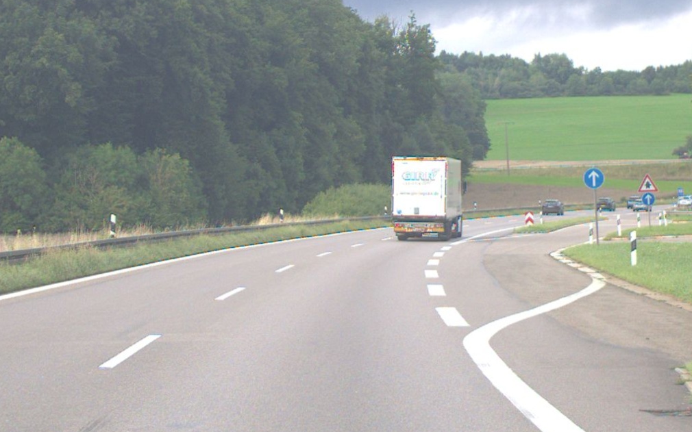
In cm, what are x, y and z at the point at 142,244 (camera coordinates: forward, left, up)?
(6191, 537, -75)

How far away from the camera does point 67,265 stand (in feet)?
161

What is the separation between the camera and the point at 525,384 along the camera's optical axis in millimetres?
20901

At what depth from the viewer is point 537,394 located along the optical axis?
19.8 metres

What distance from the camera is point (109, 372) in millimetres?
21675

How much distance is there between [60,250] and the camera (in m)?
49.6

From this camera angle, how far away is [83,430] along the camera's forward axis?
1623 centimetres

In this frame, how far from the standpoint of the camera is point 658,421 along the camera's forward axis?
17.6 meters

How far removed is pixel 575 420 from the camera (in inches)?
692

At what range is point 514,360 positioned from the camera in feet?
79.0
